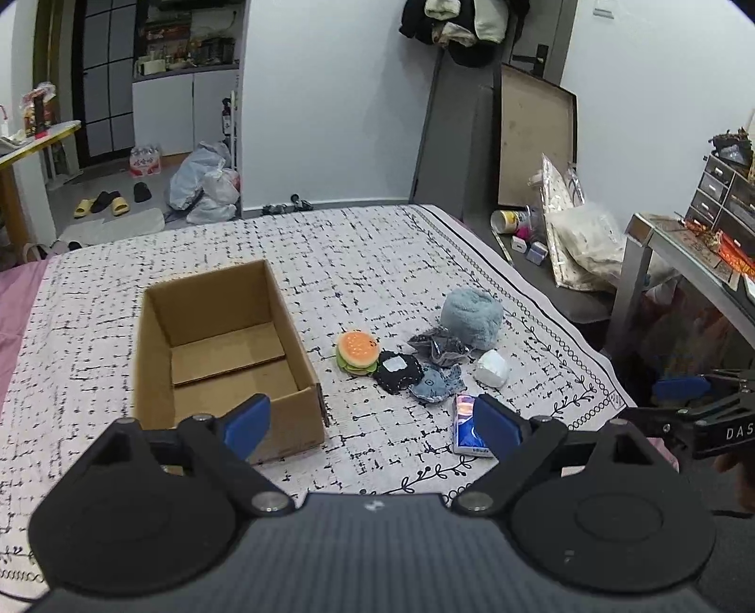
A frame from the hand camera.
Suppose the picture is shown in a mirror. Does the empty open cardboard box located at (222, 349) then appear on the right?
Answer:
yes
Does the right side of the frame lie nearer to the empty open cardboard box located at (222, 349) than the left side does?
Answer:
no
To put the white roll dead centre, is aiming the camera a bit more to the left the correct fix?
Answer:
no
